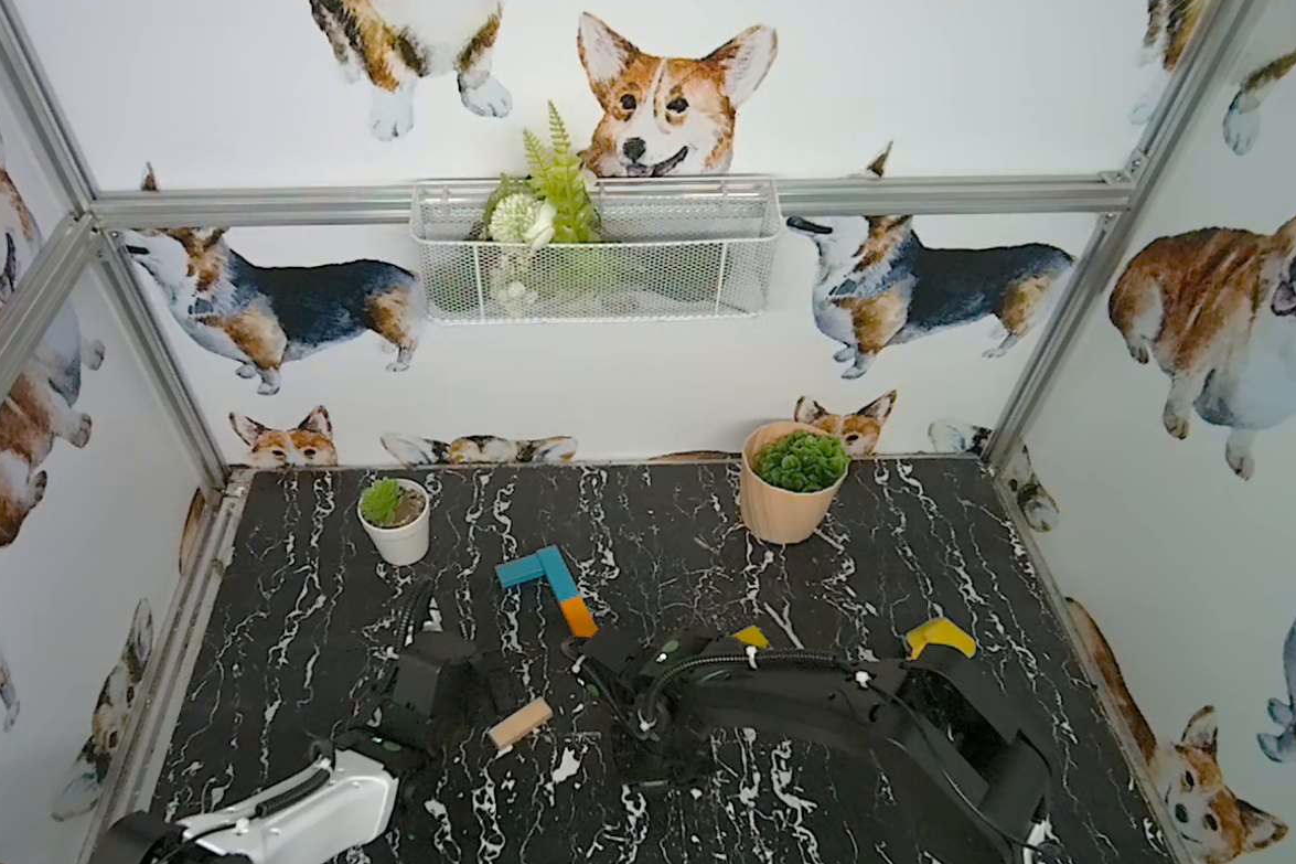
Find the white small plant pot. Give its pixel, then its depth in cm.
(396, 513), 106.9 cm
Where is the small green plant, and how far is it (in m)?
(381, 505), 1.060 m
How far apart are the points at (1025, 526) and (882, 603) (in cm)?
31.9
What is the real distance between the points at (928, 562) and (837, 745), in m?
0.645
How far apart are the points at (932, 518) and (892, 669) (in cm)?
69.3
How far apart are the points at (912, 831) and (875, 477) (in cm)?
78.0
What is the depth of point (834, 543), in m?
1.148
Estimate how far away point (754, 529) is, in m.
1.139
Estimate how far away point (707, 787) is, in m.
0.921
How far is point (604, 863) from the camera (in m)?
0.871
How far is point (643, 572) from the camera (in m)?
1.122
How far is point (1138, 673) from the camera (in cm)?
102.9
